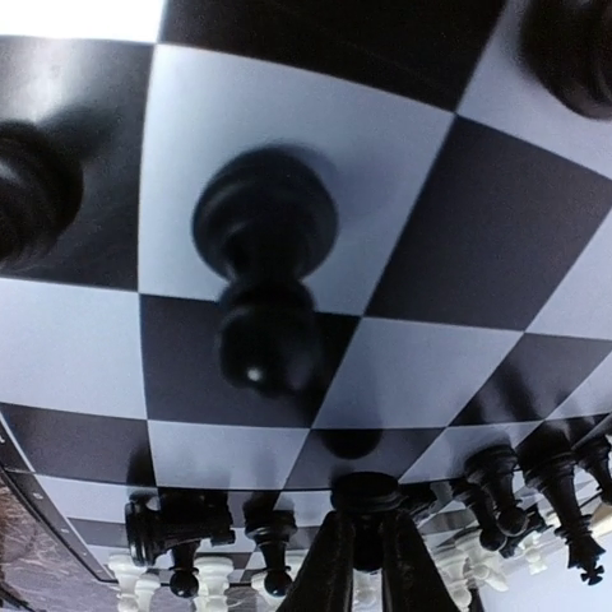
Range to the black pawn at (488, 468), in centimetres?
About 11.0 cm.
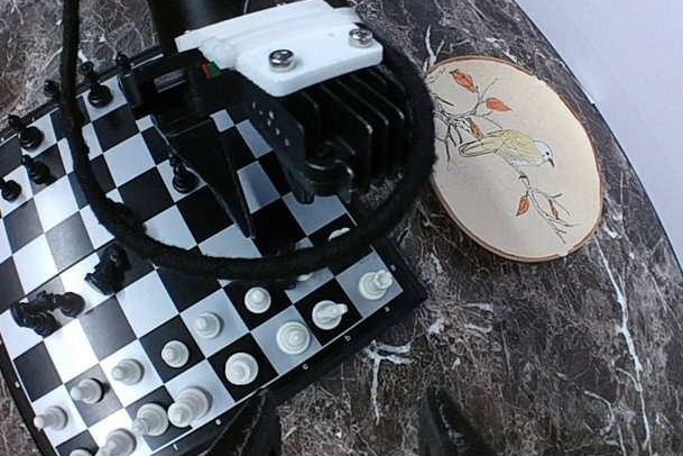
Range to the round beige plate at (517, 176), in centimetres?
About 30.7 cm.
